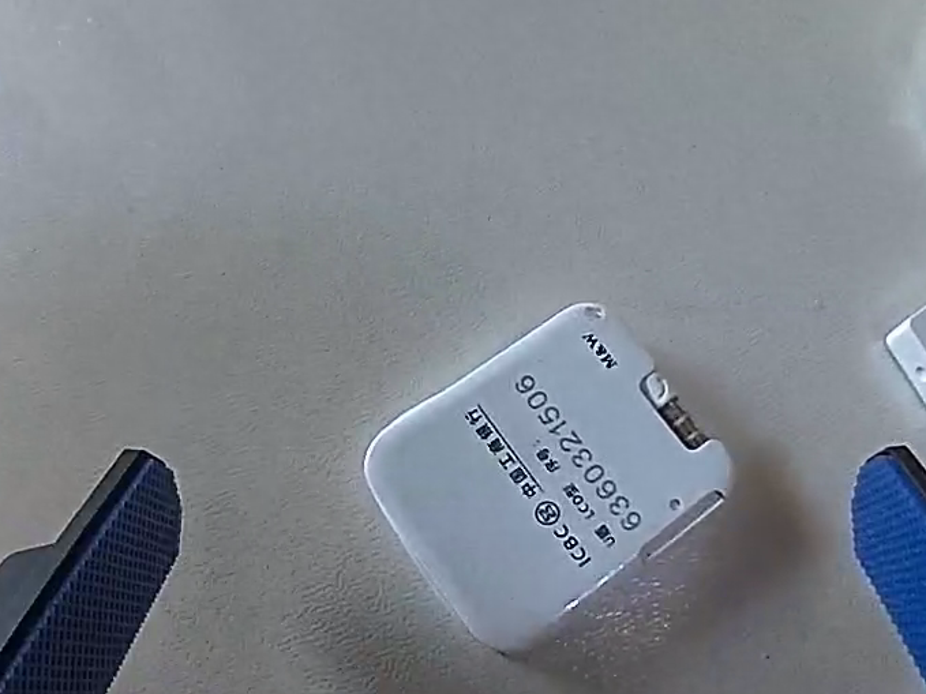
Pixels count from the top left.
Input: Planning a pinch grasp on the small white adapter near column 558, row 464: how wide is it in inches?
Output: 1.8 inches
